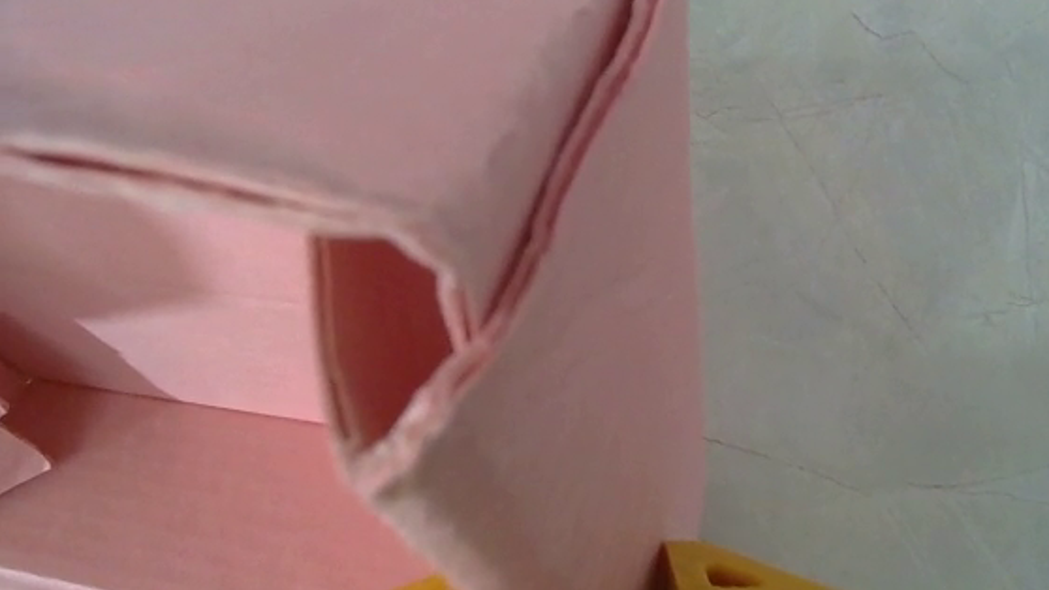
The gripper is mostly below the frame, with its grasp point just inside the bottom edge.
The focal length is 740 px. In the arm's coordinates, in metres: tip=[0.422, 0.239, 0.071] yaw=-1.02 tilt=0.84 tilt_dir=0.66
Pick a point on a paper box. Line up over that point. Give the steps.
Paper box: at (343, 164)
Spot straight below the gripper: (602, 585)
Gap right in the picture ≈ -0.011 m
Gap up in the picture ≈ 0.027 m
Picture right, in the arm's axes = (cos(yaw), sin(yaw)) = (cos(-1.02), sin(-1.02)) = (0.523, -0.852)
Picture up, in the arm's axes = (-sin(yaw), cos(yaw)) = (0.852, 0.523)
Move = gap right · picture right + gap up · picture up = -0.011 · (0.523, -0.852) + 0.027 · (0.852, 0.523) = (0.017, 0.023) m
Target = tip + move = (0.422, 0.239) + (0.017, 0.023) = (0.439, 0.262) m
Length of the move = √(0.017² + 0.023²) = 0.029 m
Lined up already (within 0.02 m)? 0.029 ≥ 0.02, so no
